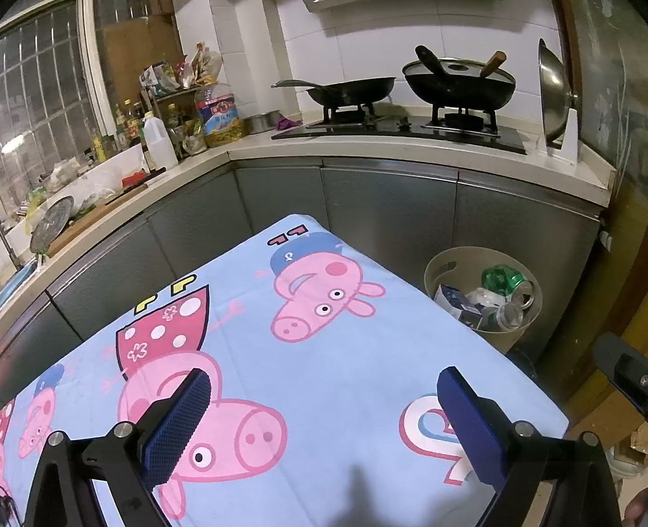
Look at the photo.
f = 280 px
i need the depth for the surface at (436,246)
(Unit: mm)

Maybe 698 millimetres.

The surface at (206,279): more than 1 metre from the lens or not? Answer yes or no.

no

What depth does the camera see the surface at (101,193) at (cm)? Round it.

It's 87 centimetres away.

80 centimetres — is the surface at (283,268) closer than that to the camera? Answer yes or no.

yes

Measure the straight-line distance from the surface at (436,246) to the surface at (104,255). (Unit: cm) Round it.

It's about 93 centimetres.

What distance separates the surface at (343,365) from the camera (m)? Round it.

Somewhere near 0.31 metres.

